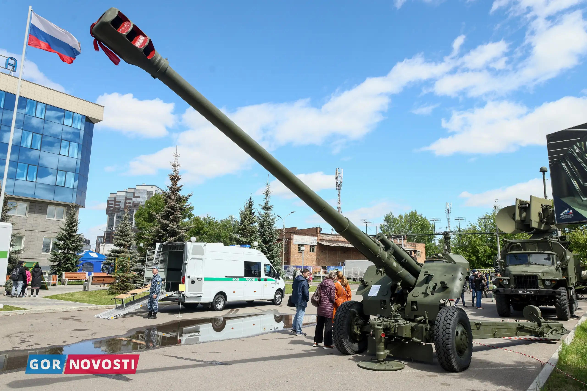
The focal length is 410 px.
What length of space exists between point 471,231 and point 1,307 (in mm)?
54746

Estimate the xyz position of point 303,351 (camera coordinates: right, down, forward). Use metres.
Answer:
(0.20, 3.15, 8.28)

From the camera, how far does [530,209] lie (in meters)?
16.4

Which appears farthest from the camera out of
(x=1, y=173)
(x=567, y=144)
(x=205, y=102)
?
(x=1, y=173)

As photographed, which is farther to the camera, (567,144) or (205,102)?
(567,144)

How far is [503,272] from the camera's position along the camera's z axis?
567 inches

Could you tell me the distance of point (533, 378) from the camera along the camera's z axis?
6.23 m

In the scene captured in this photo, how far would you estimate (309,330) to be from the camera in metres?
11.3

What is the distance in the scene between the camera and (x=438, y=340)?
646 centimetres

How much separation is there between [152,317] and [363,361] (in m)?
8.25

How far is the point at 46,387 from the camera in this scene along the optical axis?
5.39 meters

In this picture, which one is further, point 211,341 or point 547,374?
point 211,341

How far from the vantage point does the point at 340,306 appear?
25.7ft

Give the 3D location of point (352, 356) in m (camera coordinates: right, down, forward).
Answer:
(1.10, 3.02, 7.65)

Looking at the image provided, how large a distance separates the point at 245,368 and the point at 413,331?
9.37 feet

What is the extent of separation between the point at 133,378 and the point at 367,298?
167 inches

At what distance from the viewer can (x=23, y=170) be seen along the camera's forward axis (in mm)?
37625

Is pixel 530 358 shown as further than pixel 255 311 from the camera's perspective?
No

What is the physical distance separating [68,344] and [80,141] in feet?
128

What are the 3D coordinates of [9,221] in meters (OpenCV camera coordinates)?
(-22.19, 2.01, 32.06)

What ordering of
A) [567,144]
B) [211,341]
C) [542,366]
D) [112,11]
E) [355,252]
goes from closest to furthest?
[112,11] < [542,366] < [211,341] < [567,144] < [355,252]

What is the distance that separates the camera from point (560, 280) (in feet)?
43.1

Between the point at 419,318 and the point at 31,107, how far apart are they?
4276 centimetres
